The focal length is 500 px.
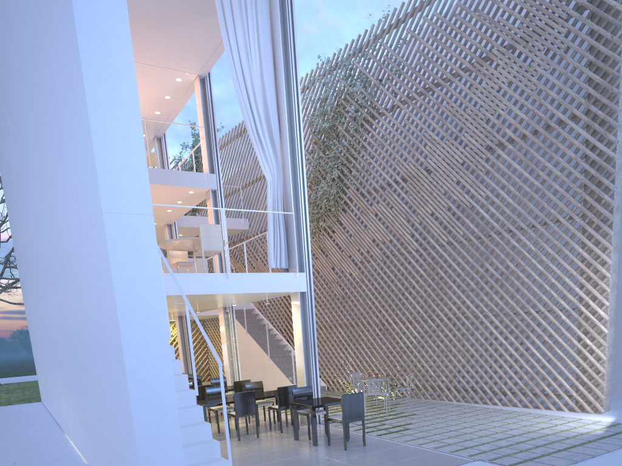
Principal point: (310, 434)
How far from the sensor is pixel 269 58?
4.15m

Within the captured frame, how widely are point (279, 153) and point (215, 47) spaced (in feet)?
5.79

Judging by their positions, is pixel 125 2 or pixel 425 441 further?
pixel 425 441

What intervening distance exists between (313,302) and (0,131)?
481 cm

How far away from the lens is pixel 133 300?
6.55 feet

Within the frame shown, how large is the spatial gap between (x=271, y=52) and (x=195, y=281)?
2.05 meters

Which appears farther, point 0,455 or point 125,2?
point 0,455

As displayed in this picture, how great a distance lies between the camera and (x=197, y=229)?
309 inches

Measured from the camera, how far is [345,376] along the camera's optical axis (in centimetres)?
688

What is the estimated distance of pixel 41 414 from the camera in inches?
276

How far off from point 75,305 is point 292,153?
2480 millimetres

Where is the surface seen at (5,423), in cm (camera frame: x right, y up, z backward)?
(-387, 13, -632)

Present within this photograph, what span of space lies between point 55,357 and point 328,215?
392cm

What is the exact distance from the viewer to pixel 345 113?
19.8 ft

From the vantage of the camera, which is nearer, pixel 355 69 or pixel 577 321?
pixel 577 321

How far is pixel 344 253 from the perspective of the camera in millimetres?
6470

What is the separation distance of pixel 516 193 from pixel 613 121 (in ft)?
2.85

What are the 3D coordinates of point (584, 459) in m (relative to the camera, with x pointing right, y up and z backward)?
(1.67, -0.15, -3.05)

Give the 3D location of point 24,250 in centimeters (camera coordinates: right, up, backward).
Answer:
(-343, 219, -599)

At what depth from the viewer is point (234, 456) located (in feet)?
12.2

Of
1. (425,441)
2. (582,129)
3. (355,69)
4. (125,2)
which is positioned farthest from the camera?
(355,69)

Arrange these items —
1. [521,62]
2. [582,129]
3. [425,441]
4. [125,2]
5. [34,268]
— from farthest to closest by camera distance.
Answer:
[34,268] > [521,62] > [582,129] > [425,441] > [125,2]

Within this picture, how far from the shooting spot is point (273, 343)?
306 inches
